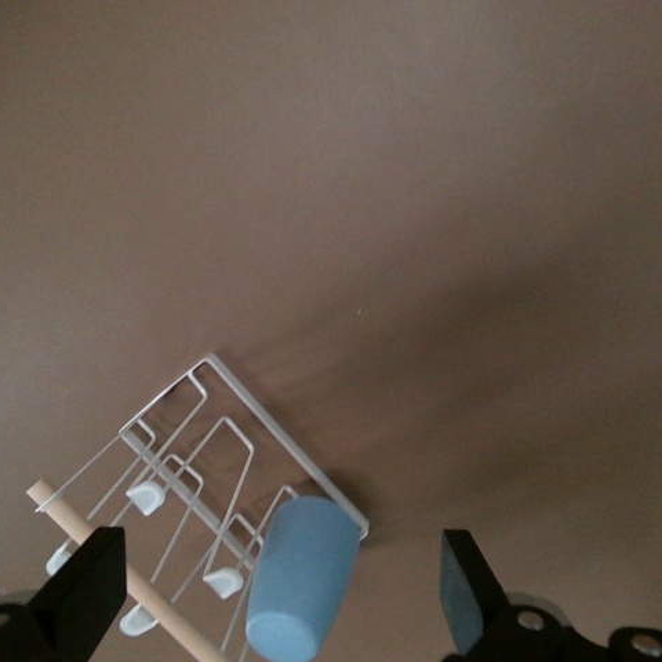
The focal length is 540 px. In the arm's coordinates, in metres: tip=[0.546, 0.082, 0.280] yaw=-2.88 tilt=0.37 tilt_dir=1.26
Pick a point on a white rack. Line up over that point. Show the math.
White rack: at (170, 472)
Going straight down, the gripper lands at: (380, 277)
Gap right in the picture ≈ -0.202 m
Gap up in the picture ≈ -0.206 m
Picture right, in the arm's axes = (cos(yaw), sin(yaw)) = (cos(-2.88), sin(-2.88)) = (-0.966, -0.259)
Picture up, in the arm's axes = (-sin(yaw), cos(yaw)) = (0.259, -0.966)
Move = gap right × picture right + gap up × picture up = -0.202 × (-0.966, -0.259) + (-0.206) × (0.259, -0.966) = (0.142, 0.251) m
Target = tip + move = (0.546, 0.082) + (0.142, 0.251) = (0.688, 0.333) m
Length of the move = √(0.142² + 0.251²) = 0.288 m
Lined up before the move (within 0.02 m)? 0.288 ≥ 0.02, so no
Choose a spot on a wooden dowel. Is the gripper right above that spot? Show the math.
Wooden dowel: at (142, 592)
Going straight down, the gripper lands at: (380, 277)
Gap right in the picture ≈ -0.136 m
Gap up in the picture ≈ -0.172 m
Picture right, in the arm's axes = (cos(yaw), sin(yaw)) = (cos(-2.88), sin(-2.88)) = (-0.966, -0.259)
Picture up, in the arm's axes = (-sin(yaw), cos(yaw)) = (0.259, -0.966)
Move = gap right × picture right + gap up × picture up = -0.136 × (-0.966, -0.259) + (-0.172) × (0.259, -0.966) = (0.087, 0.201) m
Target = tip + move = (0.546, 0.082) + (0.087, 0.201) = (0.633, 0.283) m
Length of the move = √(0.087² + 0.201²) = 0.219 m
Lined up (within 0.02 m)? 0.219 ≥ 0.02, so no
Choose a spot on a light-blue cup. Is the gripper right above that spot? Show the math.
Light-blue cup: at (311, 545)
Going straight down, the gripper lands at: (380, 277)
Gap right in the picture ≈ -0.037 m
Gap up in the picture ≈ -0.182 m
Picture right, in the arm's axes = (cos(yaw), sin(yaw)) = (cos(-2.88), sin(-2.88)) = (-0.966, -0.259)
Picture up, in the arm's axes = (-sin(yaw), cos(yaw)) = (0.259, -0.966)
Move = gap right × picture right + gap up × picture up = -0.037 × (-0.966, -0.259) + (-0.182) × (0.259, -0.966) = (-0.011, 0.185) m
Target = tip + move = (0.546, 0.082) + (-0.011, 0.185) = (0.535, 0.267) m
Length of the move = √((-0.011)² + 0.185²) = 0.185 m
Lined up (within 0.02 m)? 0.185 ≥ 0.02, so no
